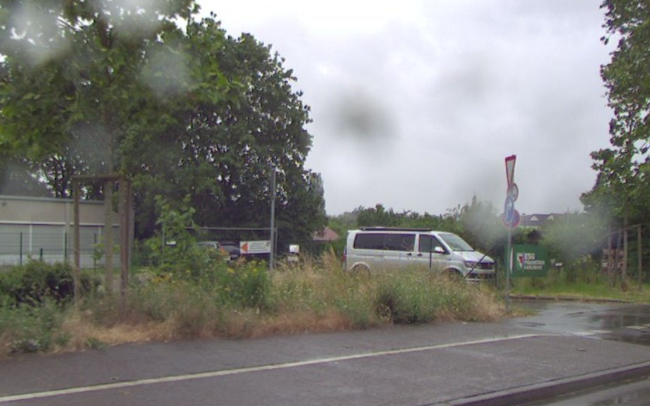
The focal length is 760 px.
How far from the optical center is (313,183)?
4937 cm

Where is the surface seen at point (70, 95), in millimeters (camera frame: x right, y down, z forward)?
(-3072, -1258, 8904)

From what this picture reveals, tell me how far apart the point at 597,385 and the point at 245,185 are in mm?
36040

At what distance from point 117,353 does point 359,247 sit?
18.8 meters

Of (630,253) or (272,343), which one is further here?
(630,253)

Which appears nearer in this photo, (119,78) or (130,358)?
(130,358)

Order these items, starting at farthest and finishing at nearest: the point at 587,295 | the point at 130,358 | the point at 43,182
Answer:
the point at 43,182
the point at 587,295
the point at 130,358

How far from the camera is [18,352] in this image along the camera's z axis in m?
7.77

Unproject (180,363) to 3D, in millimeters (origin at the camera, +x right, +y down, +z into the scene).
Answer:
(-1531, 1634, 7818)

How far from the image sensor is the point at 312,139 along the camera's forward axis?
54.9 meters

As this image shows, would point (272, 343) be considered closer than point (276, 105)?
Yes

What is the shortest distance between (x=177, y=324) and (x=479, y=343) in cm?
416

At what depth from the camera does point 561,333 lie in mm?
12595

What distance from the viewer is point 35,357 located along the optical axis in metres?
7.64

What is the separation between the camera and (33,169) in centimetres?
5834

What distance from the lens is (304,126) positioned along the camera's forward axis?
50.1 metres

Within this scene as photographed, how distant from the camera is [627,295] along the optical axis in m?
22.4

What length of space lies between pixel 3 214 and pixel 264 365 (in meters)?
37.0

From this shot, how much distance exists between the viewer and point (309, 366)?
826 cm

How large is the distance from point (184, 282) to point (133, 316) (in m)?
1.06

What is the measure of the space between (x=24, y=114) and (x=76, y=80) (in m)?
1.35

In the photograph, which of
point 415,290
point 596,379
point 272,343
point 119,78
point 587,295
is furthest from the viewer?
point 587,295

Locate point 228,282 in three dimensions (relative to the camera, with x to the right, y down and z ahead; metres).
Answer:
(-1.46, 1.15, 11.16)
